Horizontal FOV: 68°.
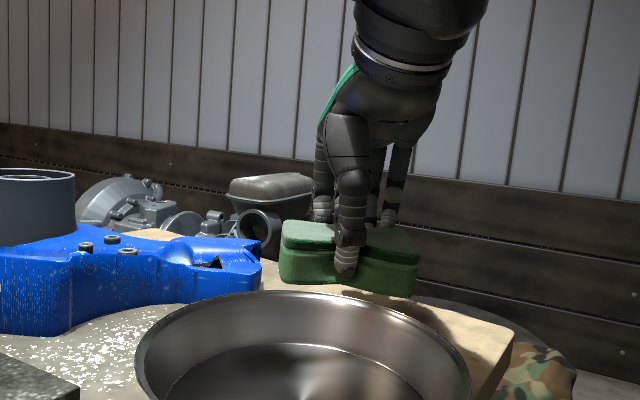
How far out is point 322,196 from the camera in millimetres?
380

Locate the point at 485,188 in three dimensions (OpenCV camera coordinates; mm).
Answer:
(335, -23, 968)

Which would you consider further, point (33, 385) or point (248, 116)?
point (248, 116)

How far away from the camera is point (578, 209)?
2.959ft

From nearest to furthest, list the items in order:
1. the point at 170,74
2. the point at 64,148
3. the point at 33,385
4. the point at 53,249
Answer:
the point at 33,385 → the point at 53,249 → the point at 170,74 → the point at 64,148

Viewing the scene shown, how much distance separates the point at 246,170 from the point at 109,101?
519 millimetres

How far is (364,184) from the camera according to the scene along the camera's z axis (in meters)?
0.297

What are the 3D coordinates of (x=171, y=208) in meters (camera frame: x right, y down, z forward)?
(-0.304, 0.017, 0.980)

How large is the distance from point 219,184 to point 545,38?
2.663 ft

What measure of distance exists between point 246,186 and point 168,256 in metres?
0.315

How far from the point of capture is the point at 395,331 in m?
0.272

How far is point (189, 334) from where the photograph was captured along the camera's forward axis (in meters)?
0.254

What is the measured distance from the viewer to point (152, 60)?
1315 mm

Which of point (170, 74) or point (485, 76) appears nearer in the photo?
point (485, 76)

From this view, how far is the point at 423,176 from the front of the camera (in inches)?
40.09

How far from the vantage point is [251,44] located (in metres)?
1.180

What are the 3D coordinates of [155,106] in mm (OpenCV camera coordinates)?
(-457, -260, 1328)

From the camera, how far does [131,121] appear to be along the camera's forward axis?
1.370 metres

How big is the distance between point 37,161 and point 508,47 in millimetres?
1421

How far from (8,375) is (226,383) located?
4.15 inches

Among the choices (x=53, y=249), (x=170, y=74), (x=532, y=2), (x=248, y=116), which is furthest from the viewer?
(x=170, y=74)

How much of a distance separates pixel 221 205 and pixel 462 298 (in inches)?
25.05

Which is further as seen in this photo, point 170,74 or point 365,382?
point 170,74
